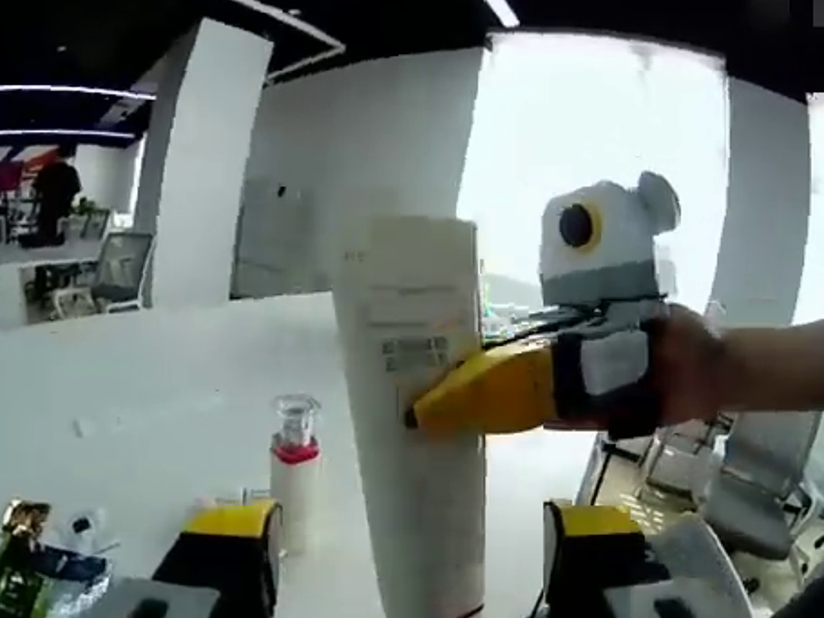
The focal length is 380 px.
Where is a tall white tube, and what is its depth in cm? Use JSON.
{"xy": [412, 441], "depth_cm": 12.0}
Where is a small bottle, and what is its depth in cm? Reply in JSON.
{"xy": [294, 473], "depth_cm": 30.6}
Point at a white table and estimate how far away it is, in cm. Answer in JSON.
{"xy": [91, 386], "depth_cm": 50.8}
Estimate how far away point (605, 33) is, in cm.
171.7
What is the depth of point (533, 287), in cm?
237.5
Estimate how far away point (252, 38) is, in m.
2.331
